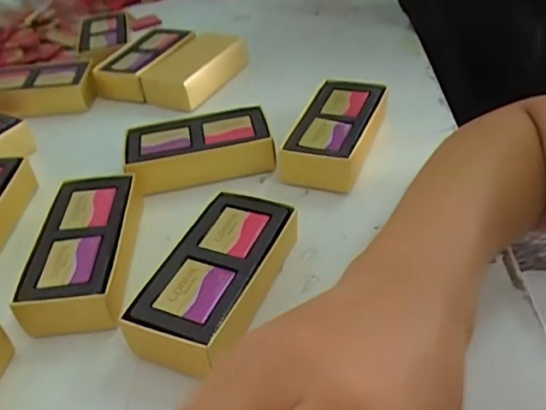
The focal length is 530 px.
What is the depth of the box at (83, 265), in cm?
34.8
